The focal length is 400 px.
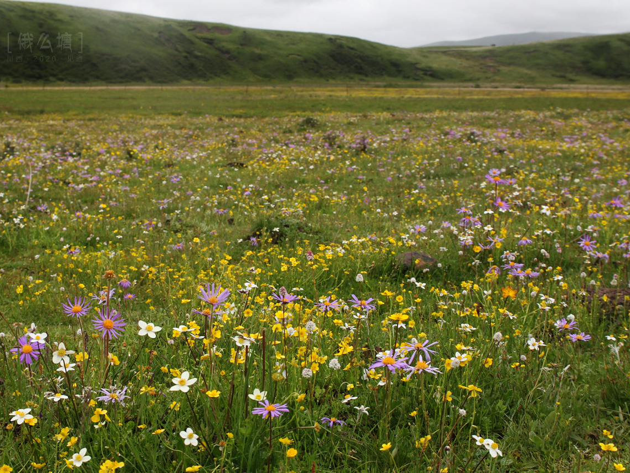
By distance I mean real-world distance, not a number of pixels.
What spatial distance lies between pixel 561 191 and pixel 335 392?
7664mm

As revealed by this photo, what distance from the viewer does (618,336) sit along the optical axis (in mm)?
3369

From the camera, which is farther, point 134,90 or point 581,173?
point 134,90

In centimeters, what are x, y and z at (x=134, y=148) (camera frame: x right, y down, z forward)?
(-598, -292, 1310)

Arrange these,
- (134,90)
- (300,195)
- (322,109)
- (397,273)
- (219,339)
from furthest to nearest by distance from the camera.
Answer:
(134,90)
(322,109)
(300,195)
(397,273)
(219,339)

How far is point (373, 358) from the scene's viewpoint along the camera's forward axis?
2.90m

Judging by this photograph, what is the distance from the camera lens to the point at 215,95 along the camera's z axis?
51.3 metres

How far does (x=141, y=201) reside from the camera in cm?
834

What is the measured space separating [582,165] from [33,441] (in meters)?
13.3

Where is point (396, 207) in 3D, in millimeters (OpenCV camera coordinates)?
(1605, -568, 7816)

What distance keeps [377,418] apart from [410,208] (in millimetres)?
5826

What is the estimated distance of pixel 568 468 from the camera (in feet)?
7.18

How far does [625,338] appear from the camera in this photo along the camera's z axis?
10.3ft

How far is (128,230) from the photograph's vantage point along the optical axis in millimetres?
6524

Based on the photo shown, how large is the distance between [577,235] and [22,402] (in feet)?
21.1

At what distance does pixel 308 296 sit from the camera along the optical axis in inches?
172

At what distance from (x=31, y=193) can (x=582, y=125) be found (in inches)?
906

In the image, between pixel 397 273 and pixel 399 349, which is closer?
pixel 399 349

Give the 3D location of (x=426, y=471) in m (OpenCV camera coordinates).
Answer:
(0.58, 1.22, 2.07)

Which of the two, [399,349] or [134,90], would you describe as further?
[134,90]

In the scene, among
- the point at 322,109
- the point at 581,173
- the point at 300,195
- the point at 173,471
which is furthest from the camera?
the point at 322,109

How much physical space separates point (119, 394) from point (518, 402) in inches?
94.6

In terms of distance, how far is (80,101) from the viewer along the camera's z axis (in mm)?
40727
